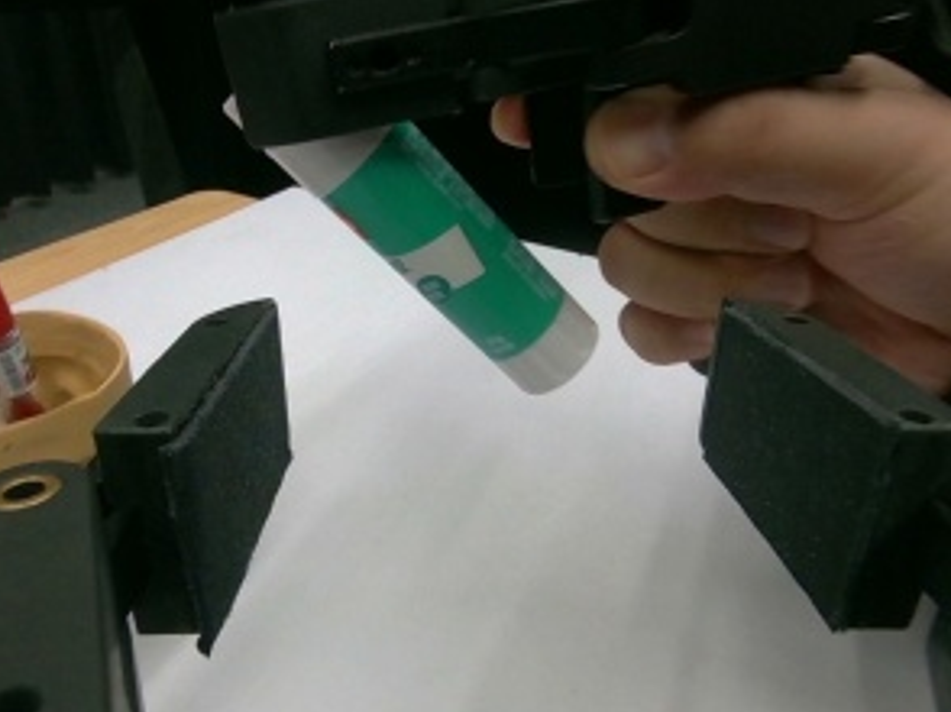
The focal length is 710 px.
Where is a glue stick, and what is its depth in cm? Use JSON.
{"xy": [376, 173], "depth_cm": 14.3}
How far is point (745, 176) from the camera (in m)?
0.136
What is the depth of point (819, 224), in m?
0.154
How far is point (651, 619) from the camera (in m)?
0.238
